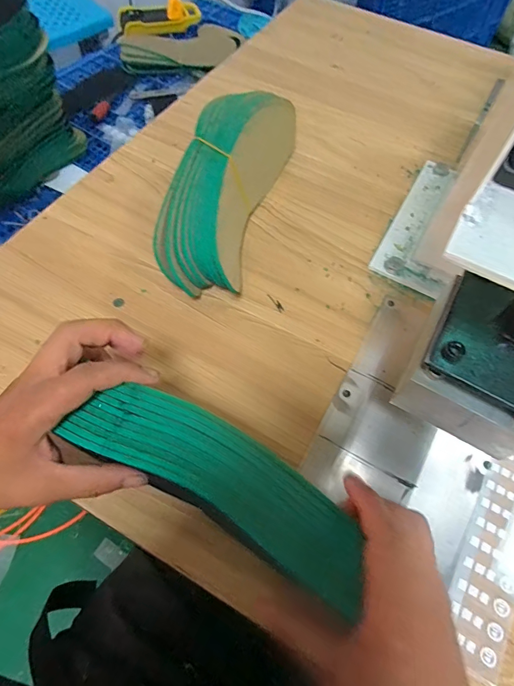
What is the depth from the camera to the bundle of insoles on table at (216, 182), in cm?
41.7
